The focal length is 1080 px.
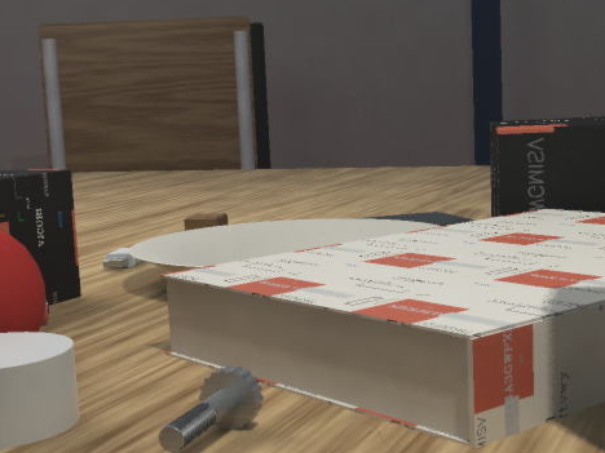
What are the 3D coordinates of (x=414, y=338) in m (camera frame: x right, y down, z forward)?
(0.033, 0.034, 0.323)

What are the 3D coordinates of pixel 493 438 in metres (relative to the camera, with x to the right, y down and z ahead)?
(0.055, 0.061, 0.311)

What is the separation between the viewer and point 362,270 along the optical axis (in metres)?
0.416

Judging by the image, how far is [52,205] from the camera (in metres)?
0.547

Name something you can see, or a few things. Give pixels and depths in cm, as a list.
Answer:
- plug [120, 260]: 64.2 cm
- book [445, 320]: 32.3 cm
- bolt [222, 402]: 32.2 cm

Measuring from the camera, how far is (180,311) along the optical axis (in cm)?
42.5

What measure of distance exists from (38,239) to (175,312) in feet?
0.462

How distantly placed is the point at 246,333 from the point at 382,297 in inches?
2.25

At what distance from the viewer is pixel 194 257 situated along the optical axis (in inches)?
24.44

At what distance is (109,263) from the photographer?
642 millimetres

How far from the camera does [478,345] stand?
30.4cm

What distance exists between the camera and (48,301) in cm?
54.6

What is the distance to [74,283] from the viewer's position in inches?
22.14
